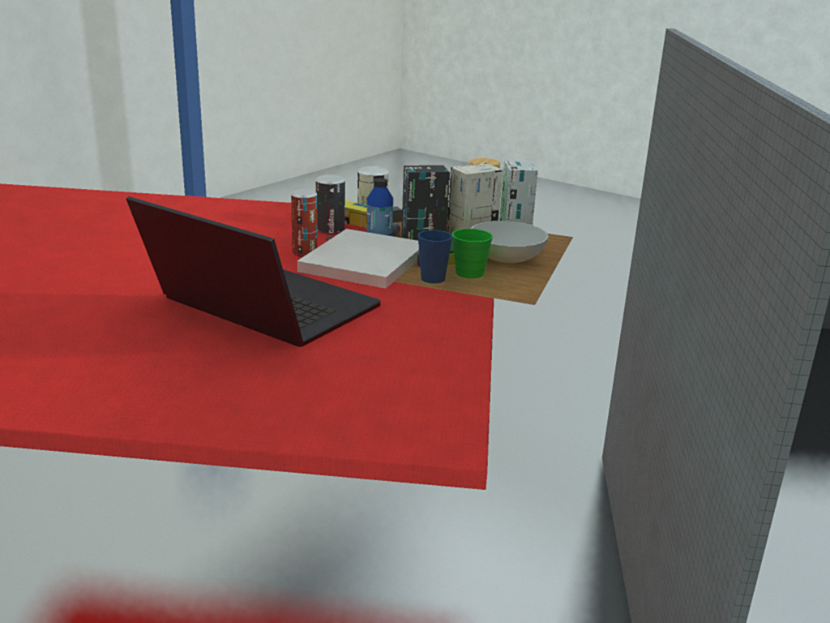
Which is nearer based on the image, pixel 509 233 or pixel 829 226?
pixel 829 226

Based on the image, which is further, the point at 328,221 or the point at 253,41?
the point at 253,41

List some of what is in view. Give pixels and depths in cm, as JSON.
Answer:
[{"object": "box", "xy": [361, 258], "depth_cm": 171.9}]

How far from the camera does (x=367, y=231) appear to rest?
1.896 meters

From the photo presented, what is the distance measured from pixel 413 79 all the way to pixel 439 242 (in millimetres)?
3989

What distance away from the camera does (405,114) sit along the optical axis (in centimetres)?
551.3

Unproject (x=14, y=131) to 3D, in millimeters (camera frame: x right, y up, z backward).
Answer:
(-1628, 729, -3463)

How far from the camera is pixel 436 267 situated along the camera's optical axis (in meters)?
1.658

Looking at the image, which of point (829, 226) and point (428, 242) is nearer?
point (829, 226)

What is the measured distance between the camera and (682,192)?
161.8 cm

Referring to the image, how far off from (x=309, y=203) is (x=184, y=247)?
375mm

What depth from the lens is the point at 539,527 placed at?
206.5 cm

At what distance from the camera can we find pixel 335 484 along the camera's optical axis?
2.194 m

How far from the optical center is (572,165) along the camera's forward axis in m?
4.922

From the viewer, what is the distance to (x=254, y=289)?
54.01 inches

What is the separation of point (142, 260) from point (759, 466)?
122.2cm

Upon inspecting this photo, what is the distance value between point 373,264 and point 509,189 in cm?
38.3

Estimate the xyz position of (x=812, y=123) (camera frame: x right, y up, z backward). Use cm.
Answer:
(45.7, 21.6, -98.1)
